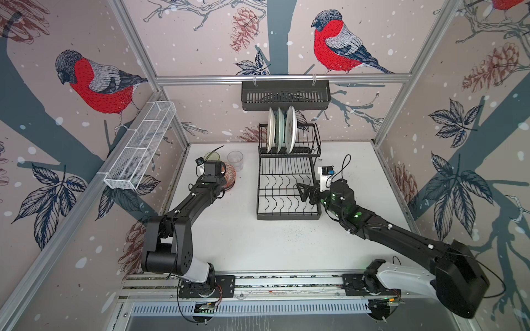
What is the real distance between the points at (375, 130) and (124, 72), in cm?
129.9
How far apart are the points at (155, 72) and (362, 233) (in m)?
1.06
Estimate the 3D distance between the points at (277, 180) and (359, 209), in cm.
47.2
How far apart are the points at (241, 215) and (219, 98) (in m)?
0.61
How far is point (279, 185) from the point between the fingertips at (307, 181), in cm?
22.2
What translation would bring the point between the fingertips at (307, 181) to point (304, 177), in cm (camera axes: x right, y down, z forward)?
2.2, 0.4, 22.2
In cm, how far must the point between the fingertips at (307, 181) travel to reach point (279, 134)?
22.4
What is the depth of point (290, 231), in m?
0.88
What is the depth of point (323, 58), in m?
0.91
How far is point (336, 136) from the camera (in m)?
1.26
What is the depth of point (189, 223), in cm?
46.5
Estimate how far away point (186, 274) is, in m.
0.46
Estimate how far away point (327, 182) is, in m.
0.69
